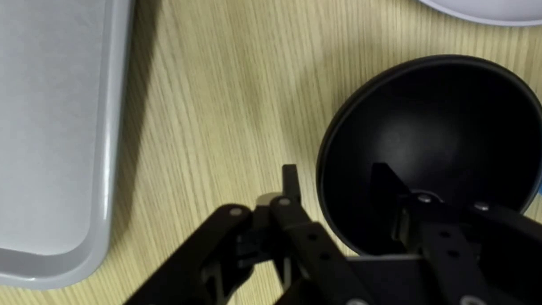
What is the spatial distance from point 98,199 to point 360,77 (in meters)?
0.195

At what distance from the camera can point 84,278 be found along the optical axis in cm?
24.5

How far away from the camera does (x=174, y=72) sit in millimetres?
209

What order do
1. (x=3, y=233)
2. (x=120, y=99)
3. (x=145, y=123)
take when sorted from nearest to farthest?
(x=120, y=99) < (x=145, y=123) < (x=3, y=233)

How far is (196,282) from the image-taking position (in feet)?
0.279

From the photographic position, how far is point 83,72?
0.205 meters

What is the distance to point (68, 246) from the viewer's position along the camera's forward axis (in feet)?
0.828

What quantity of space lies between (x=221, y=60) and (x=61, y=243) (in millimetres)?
186

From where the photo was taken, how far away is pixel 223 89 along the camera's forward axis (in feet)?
0.701

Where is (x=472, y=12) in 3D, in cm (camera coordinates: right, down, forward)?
(12.0, -8.3, 19.0)

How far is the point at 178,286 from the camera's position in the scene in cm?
8.4

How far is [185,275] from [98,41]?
6.72 inches

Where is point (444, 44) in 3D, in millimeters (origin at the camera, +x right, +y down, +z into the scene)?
(111, -69, 206)

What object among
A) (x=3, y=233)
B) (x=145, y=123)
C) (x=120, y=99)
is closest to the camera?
(x=120, y=99)

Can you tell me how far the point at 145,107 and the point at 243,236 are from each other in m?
0.140

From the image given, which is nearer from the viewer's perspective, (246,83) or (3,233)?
(246,83)

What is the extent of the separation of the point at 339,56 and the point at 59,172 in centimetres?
20.7

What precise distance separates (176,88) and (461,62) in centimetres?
16.3

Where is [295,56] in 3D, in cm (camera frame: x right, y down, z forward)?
(1.6, -6.1, 20.7)

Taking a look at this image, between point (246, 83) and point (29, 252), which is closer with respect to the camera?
point (246, 83)

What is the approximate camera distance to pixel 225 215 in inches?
4.62

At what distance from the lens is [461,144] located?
0.199 metres

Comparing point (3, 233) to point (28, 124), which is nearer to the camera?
point (28, 124)
